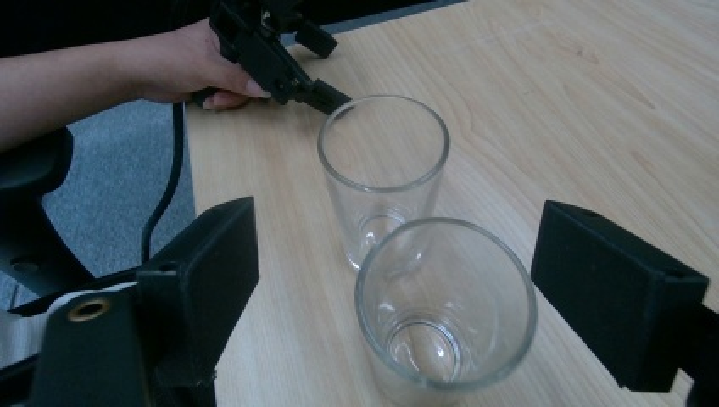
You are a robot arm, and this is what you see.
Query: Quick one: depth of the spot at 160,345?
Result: 2.6 inches.
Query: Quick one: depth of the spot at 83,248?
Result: 39.6 inches.
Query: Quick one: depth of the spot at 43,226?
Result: 15.3 inches.
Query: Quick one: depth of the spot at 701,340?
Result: 2.5 inches.
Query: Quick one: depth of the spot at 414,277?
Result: 7.2 inches.
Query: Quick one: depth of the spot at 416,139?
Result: 7.9 inches.
